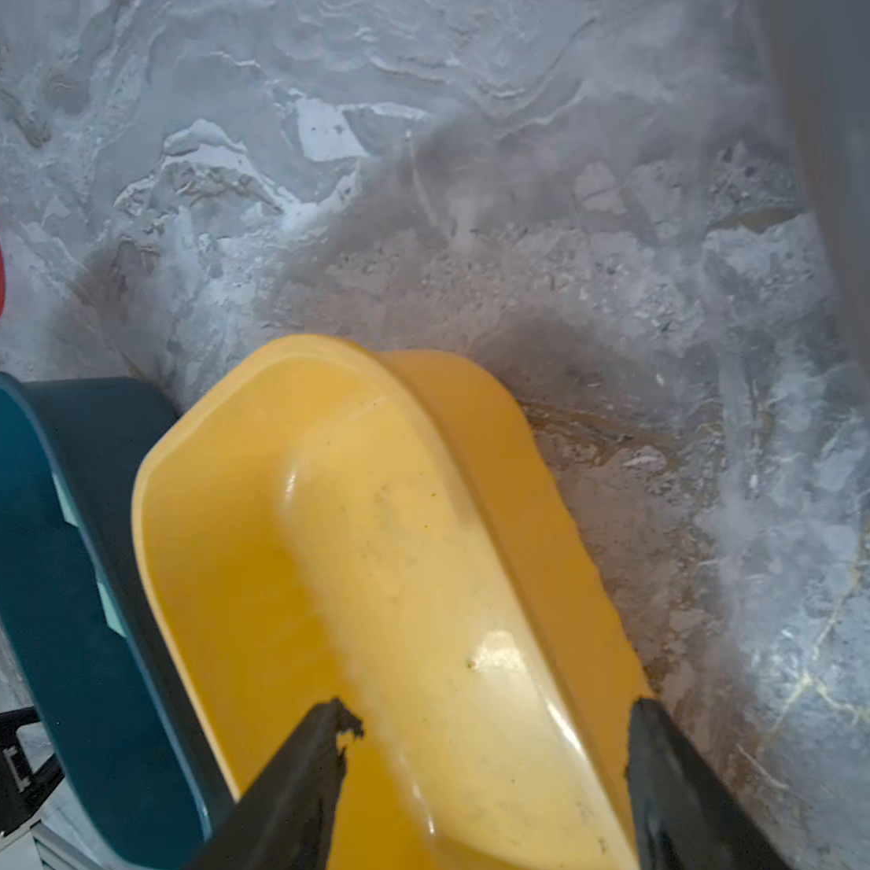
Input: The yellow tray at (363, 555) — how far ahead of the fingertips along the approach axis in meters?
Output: 0.117m
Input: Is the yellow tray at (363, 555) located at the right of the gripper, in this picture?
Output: no
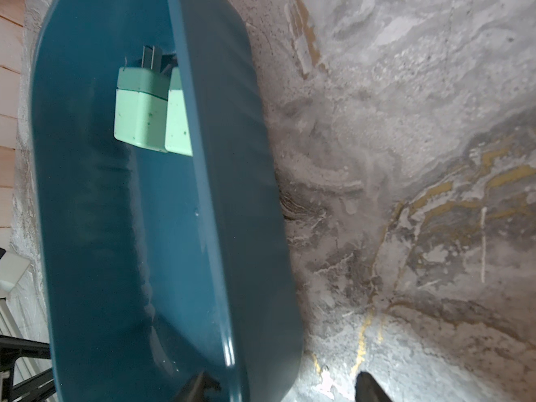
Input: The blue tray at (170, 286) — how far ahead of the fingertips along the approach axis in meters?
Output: 0.102m
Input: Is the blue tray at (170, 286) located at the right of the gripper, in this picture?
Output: no
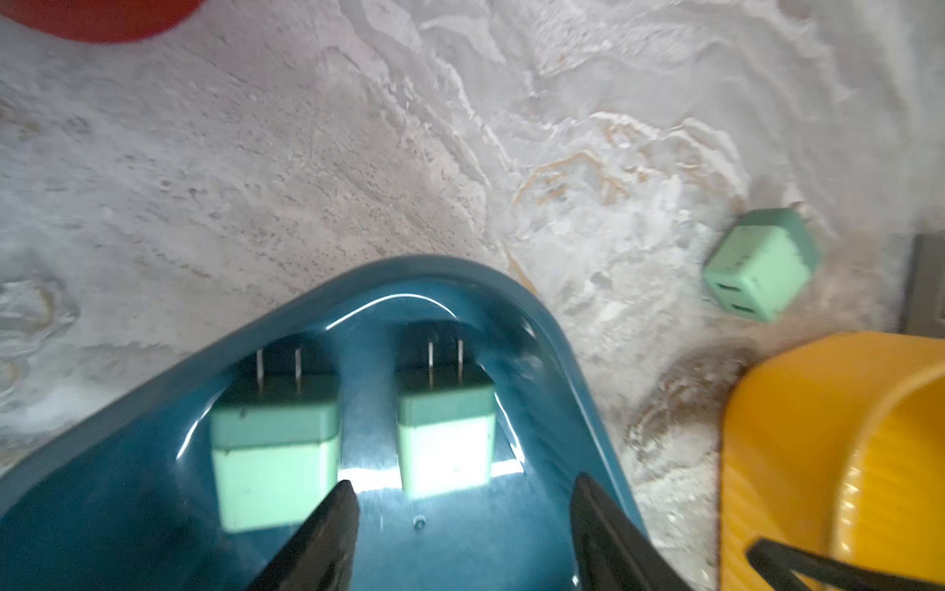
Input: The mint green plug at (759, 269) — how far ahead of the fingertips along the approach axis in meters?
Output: 0.096m
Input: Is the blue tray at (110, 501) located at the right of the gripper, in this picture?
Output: no
